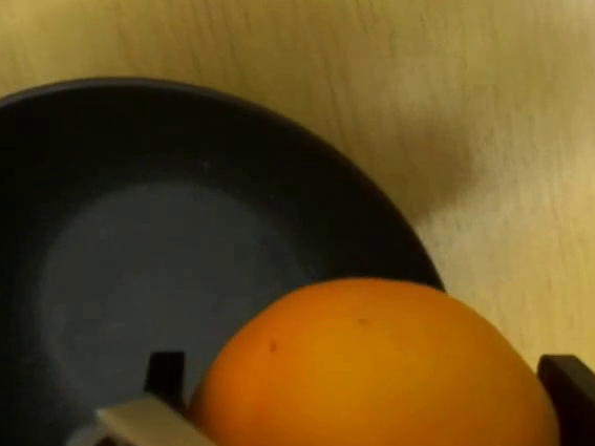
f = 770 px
camera-nearest of the point at (119, 97) and the bowl located at (132, 172) = The point at (119, 97)
the point at (543, 208) vs the point at (212, 422) nearer camera = The point at (212, 422)
distance from the point at (35, 333) to the bowl located at (132, 172) = 70 mm
dist the point at (543, 208) to the point at (196, 147) = 112 mm
